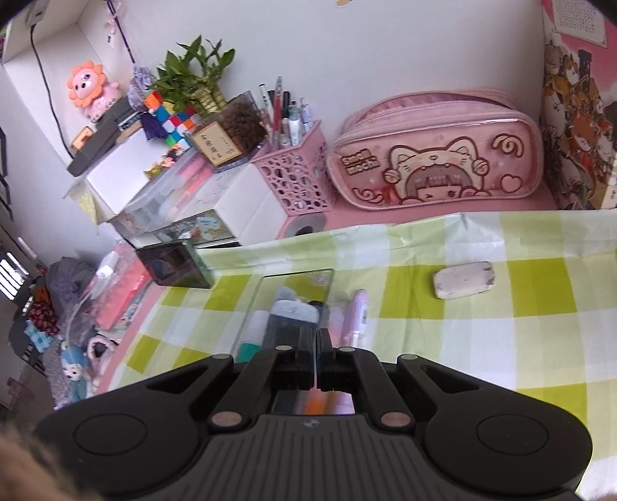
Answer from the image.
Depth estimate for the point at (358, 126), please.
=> ~25.0cm.
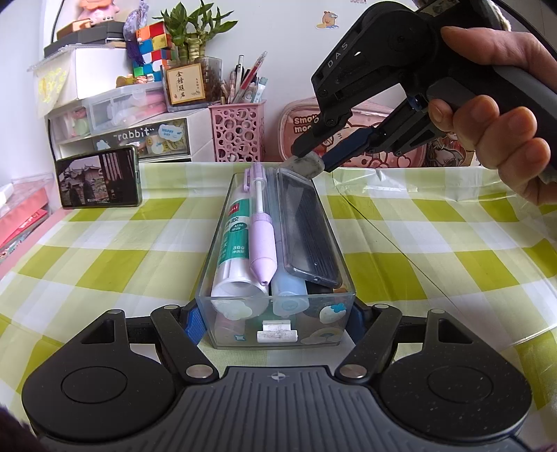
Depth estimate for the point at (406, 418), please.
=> ~4.0cm.
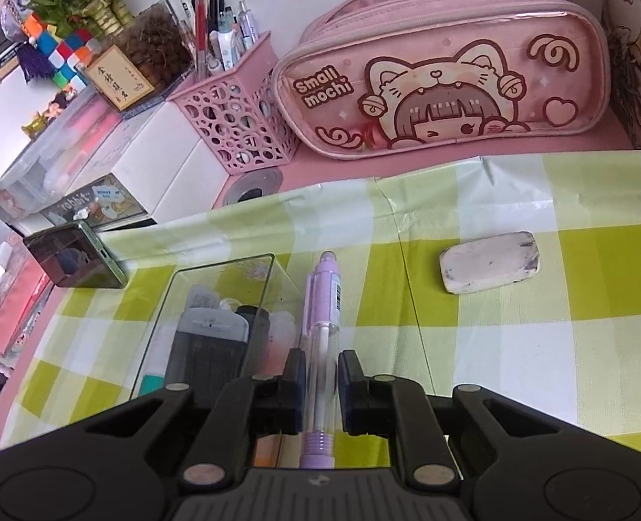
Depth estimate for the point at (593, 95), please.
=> ~18.5cm.
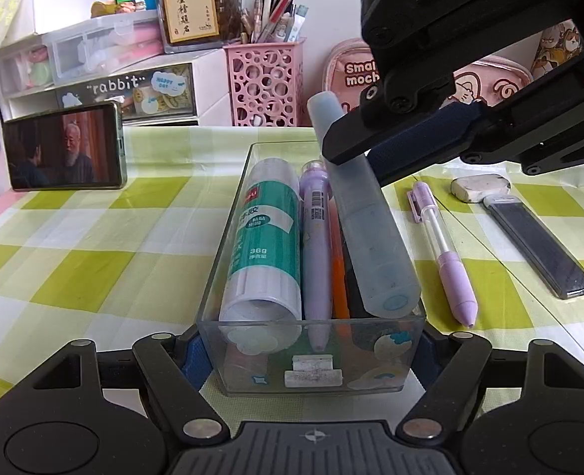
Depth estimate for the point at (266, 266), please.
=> ~13.0cm.
